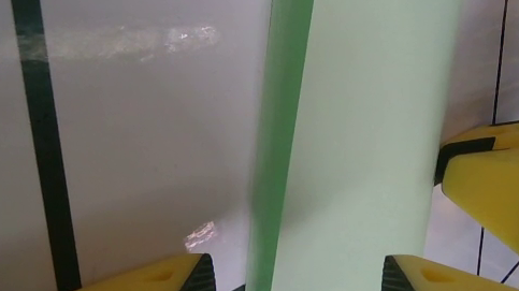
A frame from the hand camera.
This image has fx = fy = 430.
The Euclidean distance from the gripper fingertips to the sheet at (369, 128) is 55 mm.
